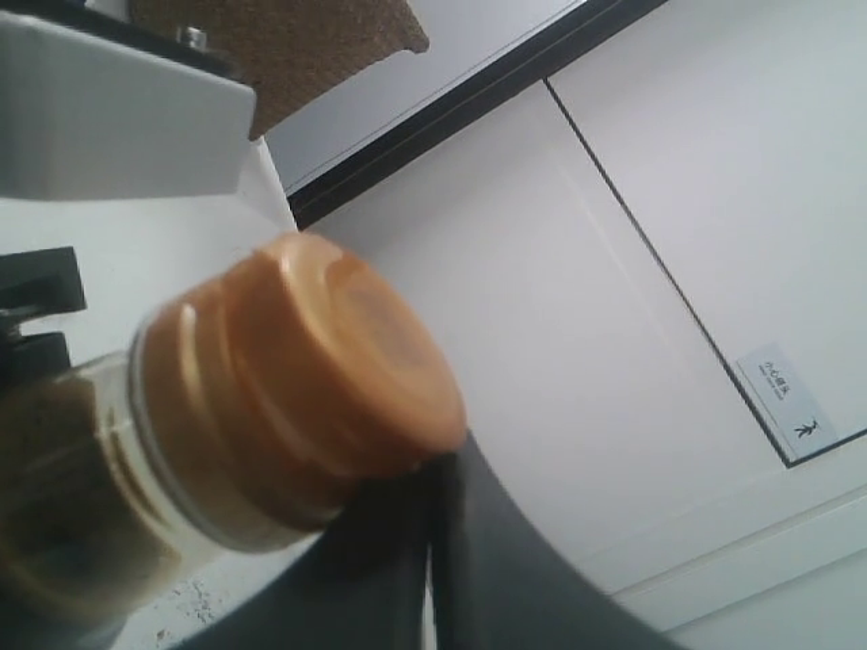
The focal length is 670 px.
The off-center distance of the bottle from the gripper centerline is 0.018m to the left.
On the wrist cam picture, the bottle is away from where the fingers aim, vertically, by 0.032m up.
